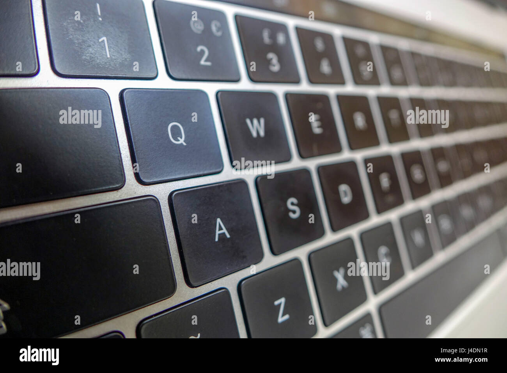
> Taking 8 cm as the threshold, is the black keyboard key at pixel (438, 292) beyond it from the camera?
Yes
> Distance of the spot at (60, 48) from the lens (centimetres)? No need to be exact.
8
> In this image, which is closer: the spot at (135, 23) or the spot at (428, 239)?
spot at (135, 23)
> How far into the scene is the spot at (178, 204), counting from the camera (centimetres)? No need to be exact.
8
